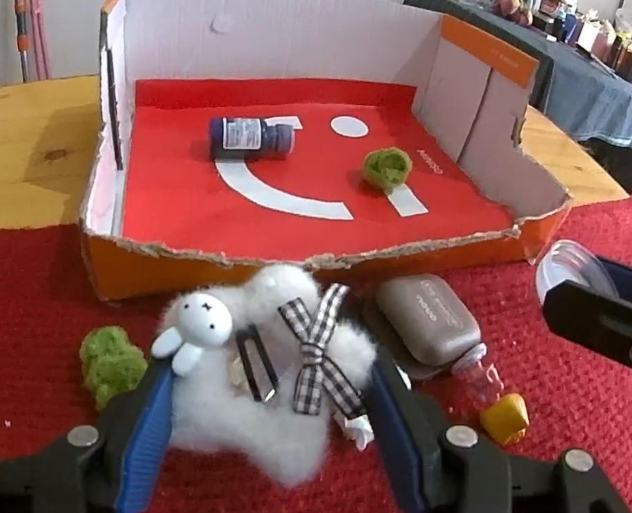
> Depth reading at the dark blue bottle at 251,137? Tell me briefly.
About 267 mm from the camera.
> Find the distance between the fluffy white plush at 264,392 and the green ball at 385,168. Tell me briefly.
Approximately 196 mm.
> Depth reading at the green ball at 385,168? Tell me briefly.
Close to 266 mm.
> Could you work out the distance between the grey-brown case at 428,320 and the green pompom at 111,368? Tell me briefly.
I'd say 132 mm.
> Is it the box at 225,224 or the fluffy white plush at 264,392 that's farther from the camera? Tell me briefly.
The box.
